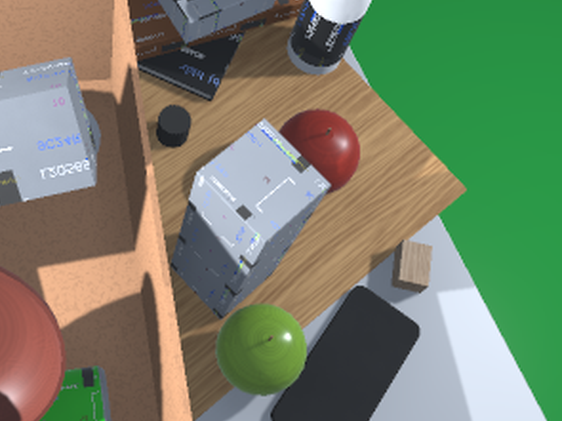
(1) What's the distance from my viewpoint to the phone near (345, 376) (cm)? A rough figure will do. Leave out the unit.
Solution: 71
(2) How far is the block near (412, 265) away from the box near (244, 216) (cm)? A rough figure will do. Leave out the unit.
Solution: 26
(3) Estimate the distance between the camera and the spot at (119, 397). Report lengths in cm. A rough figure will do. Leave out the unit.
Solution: 67
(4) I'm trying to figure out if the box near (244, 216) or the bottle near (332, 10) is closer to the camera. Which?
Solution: box
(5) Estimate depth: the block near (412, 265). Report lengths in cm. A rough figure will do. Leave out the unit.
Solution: 75
